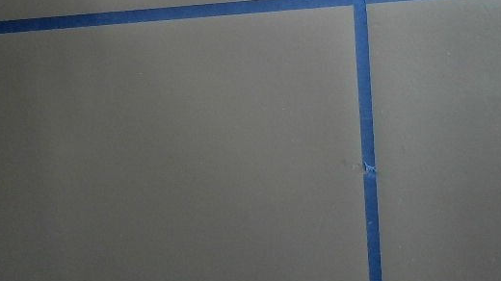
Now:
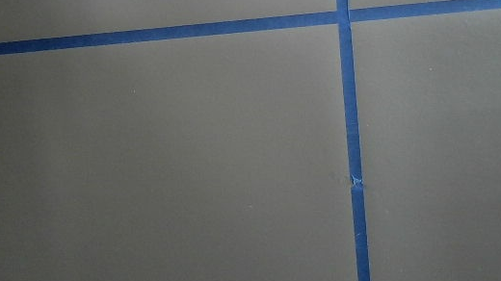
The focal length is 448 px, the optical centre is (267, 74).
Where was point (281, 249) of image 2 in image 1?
[290, 237]
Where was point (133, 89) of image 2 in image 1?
[139, 71]
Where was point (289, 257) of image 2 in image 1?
[298, 245]
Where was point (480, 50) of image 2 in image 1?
[500, 34]
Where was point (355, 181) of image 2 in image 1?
[368, 168]
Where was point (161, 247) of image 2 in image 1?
[167, 234]
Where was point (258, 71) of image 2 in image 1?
[269, 54]
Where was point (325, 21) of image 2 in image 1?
[339, 2]
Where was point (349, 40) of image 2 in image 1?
[364, 23]
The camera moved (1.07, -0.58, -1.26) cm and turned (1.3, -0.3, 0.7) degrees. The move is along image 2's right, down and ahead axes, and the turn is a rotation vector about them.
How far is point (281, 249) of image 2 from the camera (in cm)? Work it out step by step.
In image 1: (290, 237)
Lens distortion: small
Without the rotation = (290, 237) rotated by (-1.3, 0.3, -0.7) degrees = (295, 248)
Shift in x = 295 - 281 = 14 px
Pixels from centre = 295 - 267 = 28 px
Depth = (focal length * move right - pixels from centre * move ahead) / shift = (448 * 1.07 - 28 * (-1.26)) / 14 = (479.36 - (-35.28)) / 14 = 514.64 / 14 = 36.8 cm
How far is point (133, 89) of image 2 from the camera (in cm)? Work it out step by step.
In image 1: (139, 71)
Lens distortion: small
Without the rotation = (139, 71) rotated by (-1.3, 0.3, -0.7) degrees = (142, 83)
Shift in x = 142 - 133 = 9 px, too small to triangulate
Estimated depth: about 37.0 cm
